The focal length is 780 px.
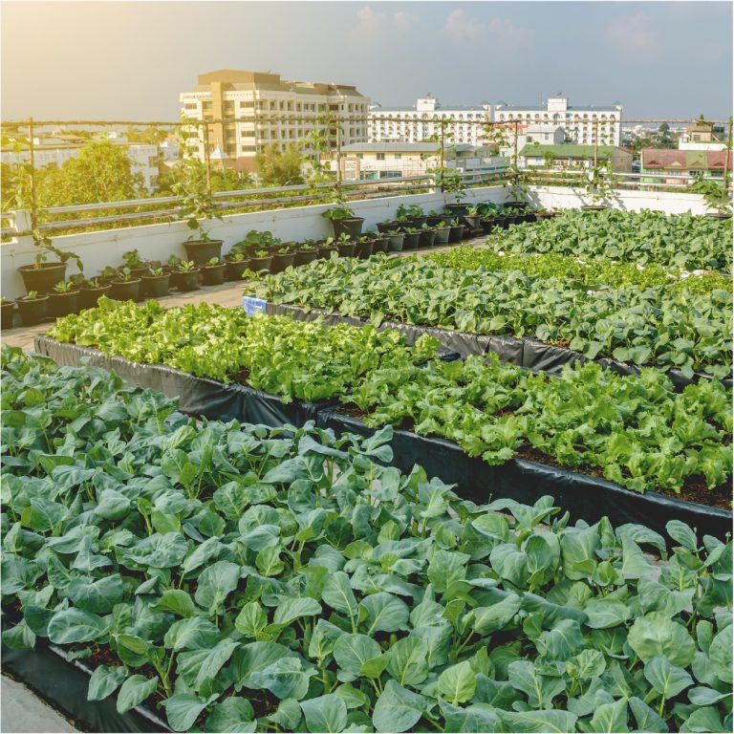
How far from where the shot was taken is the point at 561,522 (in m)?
2.72

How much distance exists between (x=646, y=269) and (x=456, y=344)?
3514mm

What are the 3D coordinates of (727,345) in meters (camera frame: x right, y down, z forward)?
(2.43, -0.15, 5.25)

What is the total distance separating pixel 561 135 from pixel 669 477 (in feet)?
234

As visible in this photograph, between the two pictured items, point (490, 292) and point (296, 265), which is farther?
point (296, 265)

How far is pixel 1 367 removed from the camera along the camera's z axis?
487 centimetres

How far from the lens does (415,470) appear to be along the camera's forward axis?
9.89 ft

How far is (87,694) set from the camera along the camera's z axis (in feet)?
7.54

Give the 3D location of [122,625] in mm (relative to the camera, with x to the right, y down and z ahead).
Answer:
(-725, 767, 2309)

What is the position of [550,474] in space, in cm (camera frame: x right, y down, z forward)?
(90, 53, 381)

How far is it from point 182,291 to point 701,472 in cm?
780

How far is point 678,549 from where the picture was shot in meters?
2.45

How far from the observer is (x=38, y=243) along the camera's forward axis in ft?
30.3

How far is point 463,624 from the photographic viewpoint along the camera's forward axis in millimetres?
2143

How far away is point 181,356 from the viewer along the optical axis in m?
5.42

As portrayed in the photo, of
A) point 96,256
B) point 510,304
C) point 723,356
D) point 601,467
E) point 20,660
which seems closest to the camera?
point 20,660

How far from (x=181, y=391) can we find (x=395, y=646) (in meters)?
3.78

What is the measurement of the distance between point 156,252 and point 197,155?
6.07ft

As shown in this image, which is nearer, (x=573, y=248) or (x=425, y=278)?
(x=425, y=278)

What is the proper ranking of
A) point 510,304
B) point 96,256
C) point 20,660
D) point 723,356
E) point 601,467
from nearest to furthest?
point 20,660 → point 601,467 → point 723,356 → point 510,304 → point 96,256

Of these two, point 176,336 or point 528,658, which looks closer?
point 528,658

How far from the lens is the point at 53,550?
266 cm

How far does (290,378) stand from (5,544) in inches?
89.0
